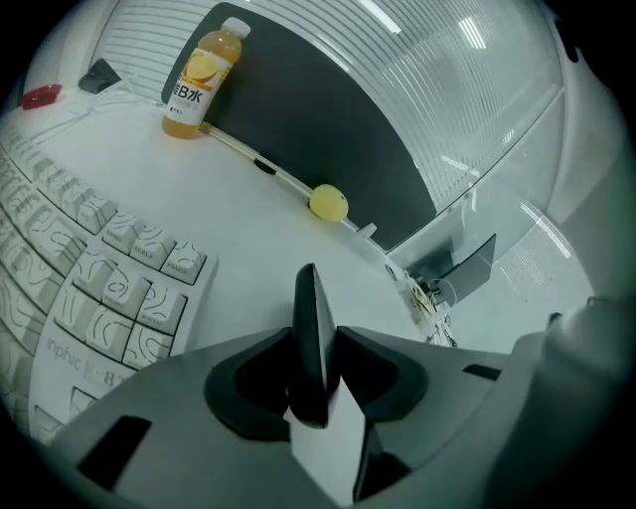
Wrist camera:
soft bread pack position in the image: Soft bread pack not found.
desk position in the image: (267, 215)
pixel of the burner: No burner in this image.
